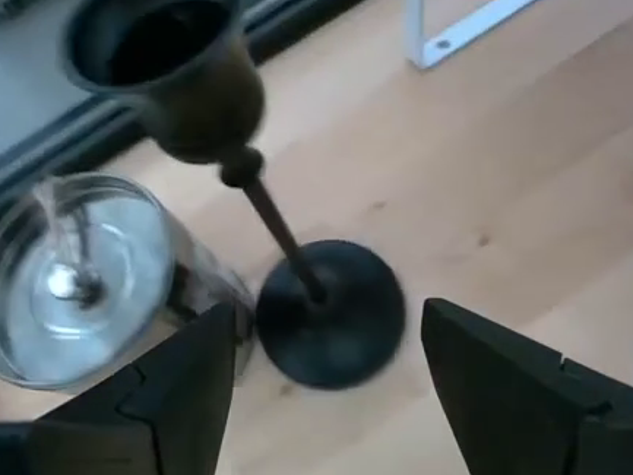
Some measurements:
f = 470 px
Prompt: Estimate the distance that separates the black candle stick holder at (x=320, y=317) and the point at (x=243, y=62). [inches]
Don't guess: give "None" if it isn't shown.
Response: 5.5 inches

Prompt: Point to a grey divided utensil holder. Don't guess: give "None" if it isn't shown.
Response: None

